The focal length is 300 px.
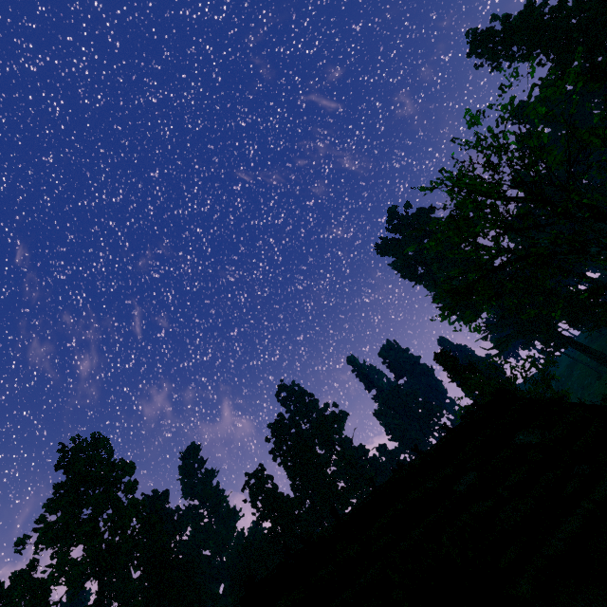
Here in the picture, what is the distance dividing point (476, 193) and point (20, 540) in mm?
67676

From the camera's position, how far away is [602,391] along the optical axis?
2409 inches

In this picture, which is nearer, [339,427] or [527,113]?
[527,113]

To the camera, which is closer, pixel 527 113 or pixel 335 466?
pixel 527 113

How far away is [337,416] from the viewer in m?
68.6

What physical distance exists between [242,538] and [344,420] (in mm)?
40884

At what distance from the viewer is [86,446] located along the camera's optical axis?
5844 cm

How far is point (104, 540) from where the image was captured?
42719 mm

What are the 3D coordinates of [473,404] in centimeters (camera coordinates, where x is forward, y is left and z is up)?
(1343, -753, -447)

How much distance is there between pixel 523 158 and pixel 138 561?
2993 inches

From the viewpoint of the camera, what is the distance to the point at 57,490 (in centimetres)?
4969

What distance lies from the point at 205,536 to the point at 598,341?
372ft

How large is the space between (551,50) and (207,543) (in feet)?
423

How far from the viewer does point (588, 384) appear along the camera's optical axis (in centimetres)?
7156

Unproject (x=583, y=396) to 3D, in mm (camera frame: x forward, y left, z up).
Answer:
(71125, -65679, -21893)

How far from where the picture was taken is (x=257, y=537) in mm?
76188

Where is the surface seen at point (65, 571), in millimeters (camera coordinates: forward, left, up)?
(39000, 30530, -34430)

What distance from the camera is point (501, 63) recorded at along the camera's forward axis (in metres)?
58.1

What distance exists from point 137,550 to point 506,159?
7211cm

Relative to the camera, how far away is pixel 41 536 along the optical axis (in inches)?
1687
